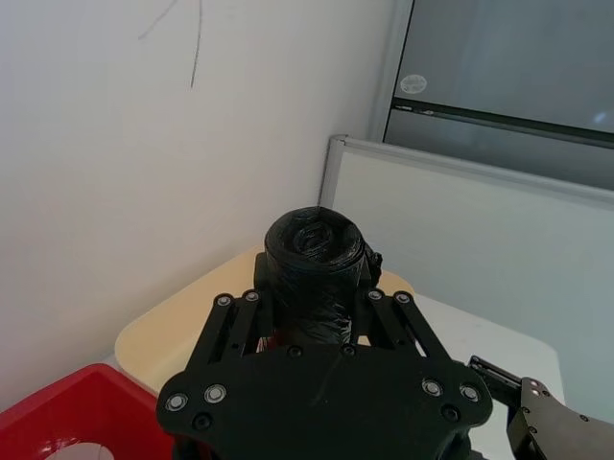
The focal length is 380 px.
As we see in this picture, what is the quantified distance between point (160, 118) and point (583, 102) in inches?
39.56

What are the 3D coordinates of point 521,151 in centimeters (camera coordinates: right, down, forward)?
(57.3, -21.3, 99.6)

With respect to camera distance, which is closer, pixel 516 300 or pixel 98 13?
pixel 98 13

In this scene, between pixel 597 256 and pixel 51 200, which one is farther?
pixel 597 256

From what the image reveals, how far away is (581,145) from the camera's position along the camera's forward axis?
3.090 ft

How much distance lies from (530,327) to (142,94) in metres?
0.856

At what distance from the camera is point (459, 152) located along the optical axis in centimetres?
105.6

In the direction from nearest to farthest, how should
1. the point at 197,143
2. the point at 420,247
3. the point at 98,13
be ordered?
the point at 98,13
the point at 197,143
the point at 420,247

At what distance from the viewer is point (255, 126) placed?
1.838 feet

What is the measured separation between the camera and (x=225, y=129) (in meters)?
0.499

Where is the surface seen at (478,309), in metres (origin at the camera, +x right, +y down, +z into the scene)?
(0.386, 0.174, 0.843)

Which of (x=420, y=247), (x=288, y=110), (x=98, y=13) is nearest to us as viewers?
(x=98, y=13)

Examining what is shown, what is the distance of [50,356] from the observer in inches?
14.77

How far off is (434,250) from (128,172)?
2.198ft

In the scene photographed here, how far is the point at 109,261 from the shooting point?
15.59 inches

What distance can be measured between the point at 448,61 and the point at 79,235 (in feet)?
3.267

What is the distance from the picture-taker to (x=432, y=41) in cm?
100.8

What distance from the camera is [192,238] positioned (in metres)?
0.510

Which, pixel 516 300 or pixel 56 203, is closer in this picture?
pixel 56 203

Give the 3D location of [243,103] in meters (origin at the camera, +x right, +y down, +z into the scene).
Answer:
(-0.086, -0.174, 0.513)

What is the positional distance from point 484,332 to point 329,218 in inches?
25.02

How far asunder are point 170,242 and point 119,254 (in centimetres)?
7.5

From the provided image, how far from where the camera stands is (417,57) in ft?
3.383
